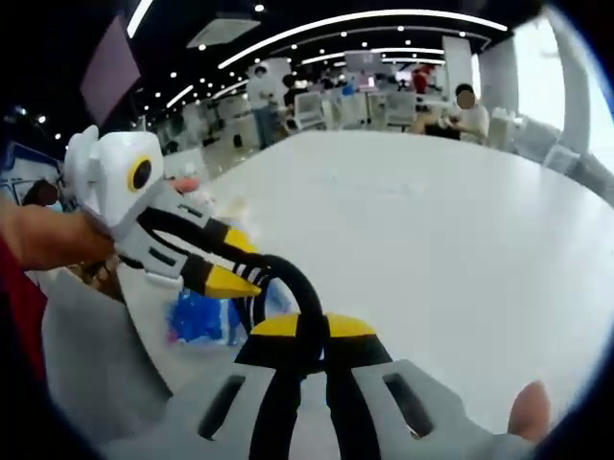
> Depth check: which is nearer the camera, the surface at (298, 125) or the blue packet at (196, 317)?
Going with the blue packet at (196, 317).
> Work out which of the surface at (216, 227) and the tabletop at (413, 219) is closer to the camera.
the surface at (216, 227)
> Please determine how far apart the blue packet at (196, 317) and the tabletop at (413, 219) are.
Close to 40.9 centimeters.
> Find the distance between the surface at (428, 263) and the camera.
Maybe 27.5 centimeters.
